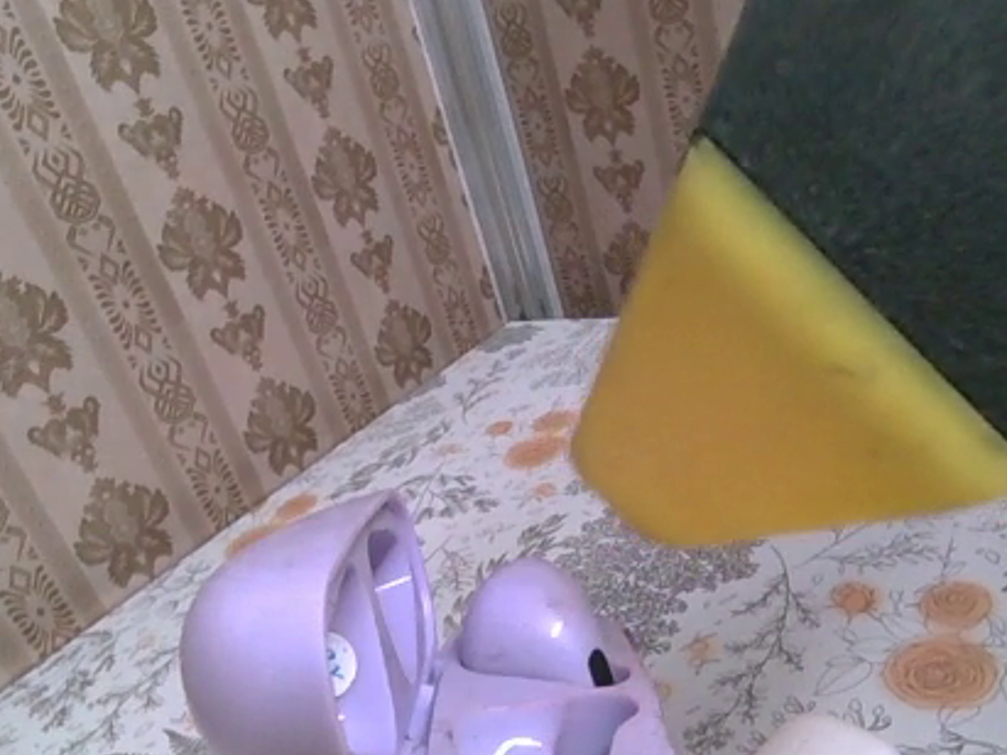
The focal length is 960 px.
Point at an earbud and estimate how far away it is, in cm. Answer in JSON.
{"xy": [530, 628], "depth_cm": 8.8}
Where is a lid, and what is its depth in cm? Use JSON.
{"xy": [307, 653], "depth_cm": 6.5}
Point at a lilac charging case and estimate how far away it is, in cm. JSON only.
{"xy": [334, 704], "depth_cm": 6.5}
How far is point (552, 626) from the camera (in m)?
0.088
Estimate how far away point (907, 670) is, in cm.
35.1
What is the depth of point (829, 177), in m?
0.065
